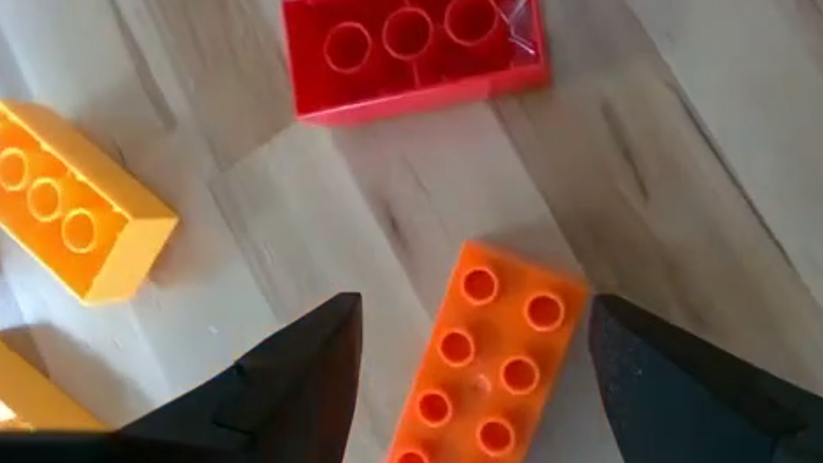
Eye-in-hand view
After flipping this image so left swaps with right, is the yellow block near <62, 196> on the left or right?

right

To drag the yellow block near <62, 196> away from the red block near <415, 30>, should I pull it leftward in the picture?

yes

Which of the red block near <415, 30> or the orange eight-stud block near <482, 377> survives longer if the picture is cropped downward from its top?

the orange eight-stud block

